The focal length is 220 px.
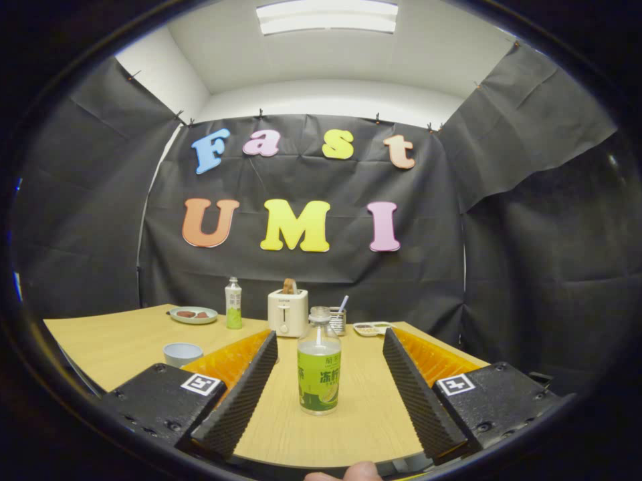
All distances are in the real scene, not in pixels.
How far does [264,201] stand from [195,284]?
598 millimetres

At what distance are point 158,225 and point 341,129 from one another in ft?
4.104

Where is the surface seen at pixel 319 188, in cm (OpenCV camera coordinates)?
(-0.7, -29.5, 104.4)

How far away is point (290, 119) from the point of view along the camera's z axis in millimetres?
1134

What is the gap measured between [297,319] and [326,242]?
44.3 centimetres

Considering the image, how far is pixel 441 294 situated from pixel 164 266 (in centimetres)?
143.4

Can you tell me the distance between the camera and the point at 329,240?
987mm

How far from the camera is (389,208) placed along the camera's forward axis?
39.40 inches

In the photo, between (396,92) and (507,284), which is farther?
(396,92)

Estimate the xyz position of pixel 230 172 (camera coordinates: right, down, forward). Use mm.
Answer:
(-507, -436, 1066)

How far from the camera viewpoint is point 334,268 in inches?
37.64

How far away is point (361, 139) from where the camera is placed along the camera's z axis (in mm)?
1106

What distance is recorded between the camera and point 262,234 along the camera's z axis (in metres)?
0.997

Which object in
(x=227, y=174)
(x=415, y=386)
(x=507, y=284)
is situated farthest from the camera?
(x=227, y=174)

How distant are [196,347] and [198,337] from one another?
30.9 centimetres

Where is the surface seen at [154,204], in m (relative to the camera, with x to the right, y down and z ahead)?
(-1.036, -0.263, 1.008)

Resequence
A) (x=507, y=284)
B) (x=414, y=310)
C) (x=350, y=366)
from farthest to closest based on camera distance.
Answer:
(x=414, y=310)
(x=507, y=284)
(x=350, y=366)

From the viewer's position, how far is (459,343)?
0.794m

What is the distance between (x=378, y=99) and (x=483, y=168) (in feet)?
3.216

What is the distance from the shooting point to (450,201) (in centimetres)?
94.7

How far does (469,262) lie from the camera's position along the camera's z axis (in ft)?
2.768

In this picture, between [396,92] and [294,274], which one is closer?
[294,274]

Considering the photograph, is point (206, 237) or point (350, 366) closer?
point (350, 366)
